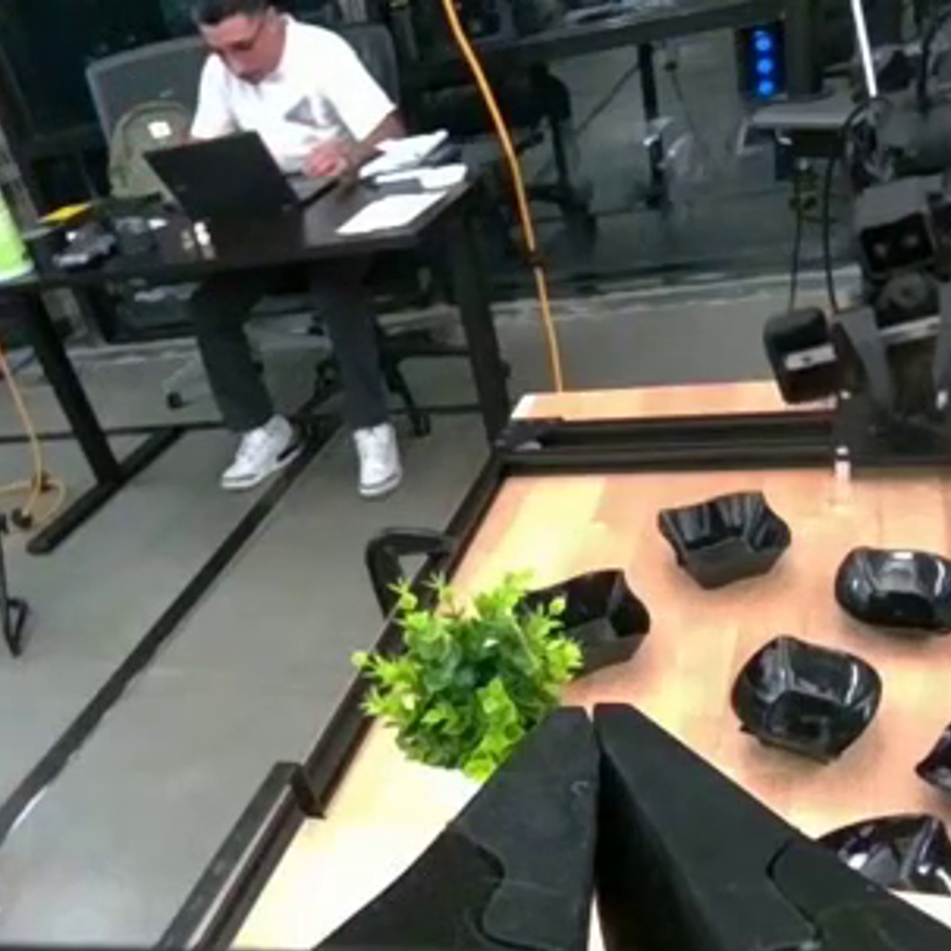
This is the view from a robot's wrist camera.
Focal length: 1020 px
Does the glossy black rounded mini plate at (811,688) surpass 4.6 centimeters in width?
yes

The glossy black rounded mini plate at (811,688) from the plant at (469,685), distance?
approx. 20.7 centimeters

